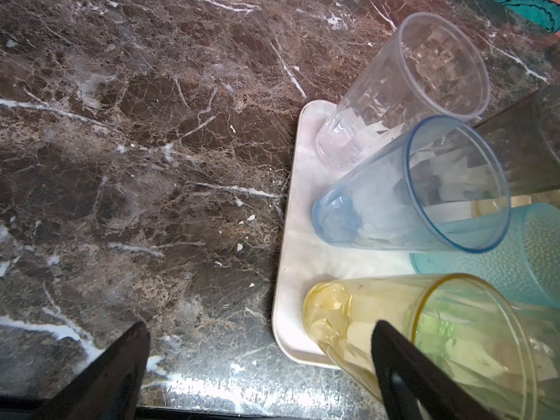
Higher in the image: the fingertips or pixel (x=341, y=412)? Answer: the fingertips
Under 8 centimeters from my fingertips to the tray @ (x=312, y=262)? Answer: nope
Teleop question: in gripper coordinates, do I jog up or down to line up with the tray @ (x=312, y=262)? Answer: down
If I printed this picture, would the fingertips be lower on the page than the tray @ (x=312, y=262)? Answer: yep
